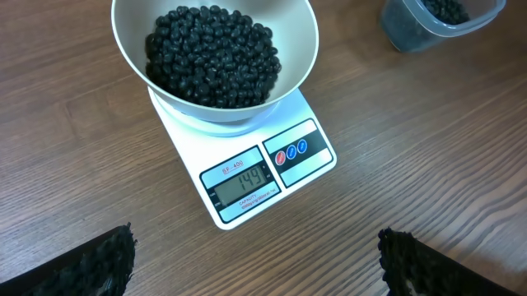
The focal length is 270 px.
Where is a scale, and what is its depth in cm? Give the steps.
Location: (255, 157)
Edges: (184, 162), (304, 98)
Size in the image = sqrt((304 - 184)^2 + (162 - 98)^2) = 136 px
Actual size ≈ 14.9 cm
Distance = focal length * actual size / size in the image = 270 * 14.9 / 136 = 29.6 cm
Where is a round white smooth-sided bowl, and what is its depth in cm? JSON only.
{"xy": [286, 16], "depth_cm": 26.9}
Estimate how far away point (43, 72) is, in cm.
27.3
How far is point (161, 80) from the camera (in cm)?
23.4
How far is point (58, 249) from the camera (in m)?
0.234
